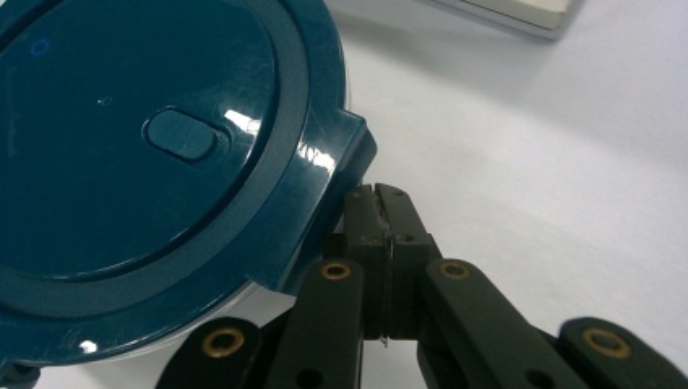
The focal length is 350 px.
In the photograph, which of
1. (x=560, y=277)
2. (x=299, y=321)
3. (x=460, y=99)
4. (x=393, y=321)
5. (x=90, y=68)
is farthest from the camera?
(x=460, y=99)

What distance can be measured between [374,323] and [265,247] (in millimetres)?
30

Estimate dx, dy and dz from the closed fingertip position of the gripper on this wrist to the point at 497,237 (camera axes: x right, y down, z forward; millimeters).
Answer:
(56, 12, 36)

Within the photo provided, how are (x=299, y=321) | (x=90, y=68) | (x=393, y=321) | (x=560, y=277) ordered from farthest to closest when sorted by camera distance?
(x=560, y=277) > (x=90, y=68) > (x=393, y=321) > (x=299, y=321)

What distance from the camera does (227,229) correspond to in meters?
0.09

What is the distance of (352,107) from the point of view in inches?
7.07

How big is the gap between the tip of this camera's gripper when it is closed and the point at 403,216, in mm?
23

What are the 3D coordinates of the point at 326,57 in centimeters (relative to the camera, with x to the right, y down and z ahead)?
(-0.4, -3.7, 9.6)

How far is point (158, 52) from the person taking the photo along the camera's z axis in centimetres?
10.1

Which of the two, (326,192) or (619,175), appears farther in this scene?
(619,175)

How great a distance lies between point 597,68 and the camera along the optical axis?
16.5 cm

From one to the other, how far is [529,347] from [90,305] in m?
0.09

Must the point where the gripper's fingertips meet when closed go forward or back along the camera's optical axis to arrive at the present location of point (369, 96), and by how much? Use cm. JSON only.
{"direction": "forward", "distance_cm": 6.8}

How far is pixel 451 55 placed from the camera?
18.0 centimetres

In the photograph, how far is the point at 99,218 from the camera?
8.7 centimetres

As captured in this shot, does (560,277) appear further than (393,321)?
Yes

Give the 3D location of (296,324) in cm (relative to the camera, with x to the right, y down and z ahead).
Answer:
(-0.8, 2.1, 5.6)

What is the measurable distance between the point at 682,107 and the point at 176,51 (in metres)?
0.20

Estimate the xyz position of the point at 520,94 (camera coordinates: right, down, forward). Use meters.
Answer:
(0.084, -0.047, 0.168)

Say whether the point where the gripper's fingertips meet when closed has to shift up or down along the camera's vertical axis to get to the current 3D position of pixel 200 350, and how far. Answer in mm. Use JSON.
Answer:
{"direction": "down", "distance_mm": 17}

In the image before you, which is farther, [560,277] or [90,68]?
[560,277]

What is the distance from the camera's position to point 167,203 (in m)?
0.09

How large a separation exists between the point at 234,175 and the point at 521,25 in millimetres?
166

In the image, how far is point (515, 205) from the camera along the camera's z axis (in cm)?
15.2

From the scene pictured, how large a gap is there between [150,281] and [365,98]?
13.3 centimetres

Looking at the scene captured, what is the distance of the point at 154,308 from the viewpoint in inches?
3.17

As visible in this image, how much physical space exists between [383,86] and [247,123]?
10.8 centimetres
